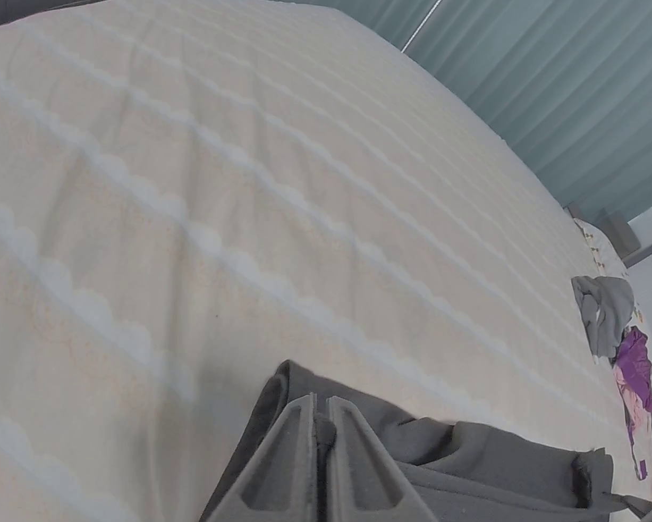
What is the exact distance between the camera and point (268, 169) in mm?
218

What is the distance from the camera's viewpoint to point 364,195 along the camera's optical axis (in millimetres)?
264

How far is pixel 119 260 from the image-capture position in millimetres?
130

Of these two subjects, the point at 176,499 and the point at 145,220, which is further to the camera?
the point at 145,220

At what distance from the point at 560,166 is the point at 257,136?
1.74 metres

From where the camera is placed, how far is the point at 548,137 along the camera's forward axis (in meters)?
1.14

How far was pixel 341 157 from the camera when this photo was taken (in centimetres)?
28.0

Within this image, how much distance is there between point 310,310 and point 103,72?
0.958 feet

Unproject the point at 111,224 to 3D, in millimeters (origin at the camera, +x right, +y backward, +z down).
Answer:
(-126, -136, -22)

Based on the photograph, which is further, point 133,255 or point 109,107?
point 109,107

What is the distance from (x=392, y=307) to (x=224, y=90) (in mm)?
266

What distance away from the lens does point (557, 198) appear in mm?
1344

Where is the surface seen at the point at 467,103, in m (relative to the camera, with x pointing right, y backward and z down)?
(0.727, -1.208, -0.810)

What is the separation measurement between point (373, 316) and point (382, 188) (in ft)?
0.49

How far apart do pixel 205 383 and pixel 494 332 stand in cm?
27.9

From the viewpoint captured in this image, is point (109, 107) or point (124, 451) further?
point (109, 107)

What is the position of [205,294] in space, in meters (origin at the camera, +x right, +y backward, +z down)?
(-0.068, -0.147, 0.019)

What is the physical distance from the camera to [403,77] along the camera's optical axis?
0.63 m

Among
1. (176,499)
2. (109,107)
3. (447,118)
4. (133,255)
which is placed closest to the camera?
(176,499)

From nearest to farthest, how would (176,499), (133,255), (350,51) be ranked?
(176,499), (133,255), (350,51)

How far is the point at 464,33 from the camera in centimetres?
98.5

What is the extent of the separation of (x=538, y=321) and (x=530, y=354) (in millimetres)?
81

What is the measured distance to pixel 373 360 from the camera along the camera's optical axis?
7.05 inches
